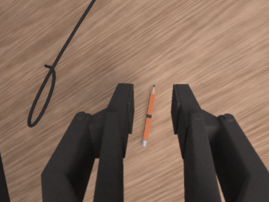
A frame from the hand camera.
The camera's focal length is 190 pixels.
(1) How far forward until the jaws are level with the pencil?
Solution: 5.7 inches
